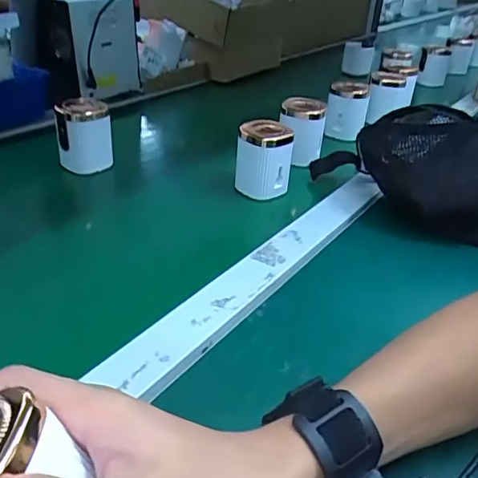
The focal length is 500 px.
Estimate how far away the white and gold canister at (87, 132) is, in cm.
59.4
